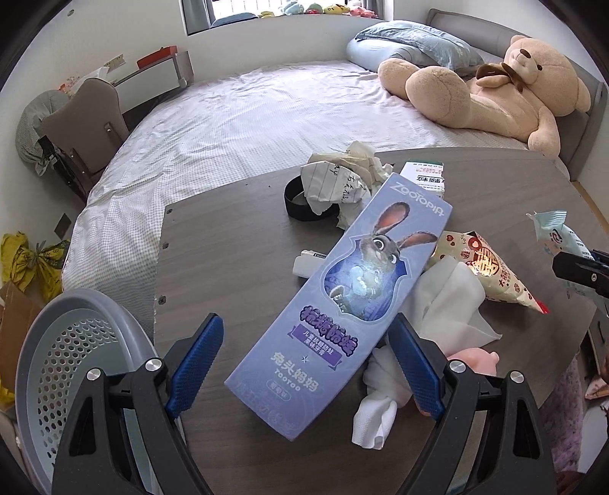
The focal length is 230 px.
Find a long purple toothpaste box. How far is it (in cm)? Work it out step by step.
Location: (333, 323)
Edges: (311, 276), (383, 334)
Size in the image = √((383 - 311)² + (334 - 276)²) = 92 px
Actual size ≈ 4.2 cm
Depth = focal length · actual size / size in the image = 230 · 4.2 / 92 = 10.5 cm
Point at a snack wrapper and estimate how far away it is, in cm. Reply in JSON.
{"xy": [499, 282], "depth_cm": 11.5}
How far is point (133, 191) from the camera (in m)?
0.408
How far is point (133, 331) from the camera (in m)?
0.128
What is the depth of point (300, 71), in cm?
95.0
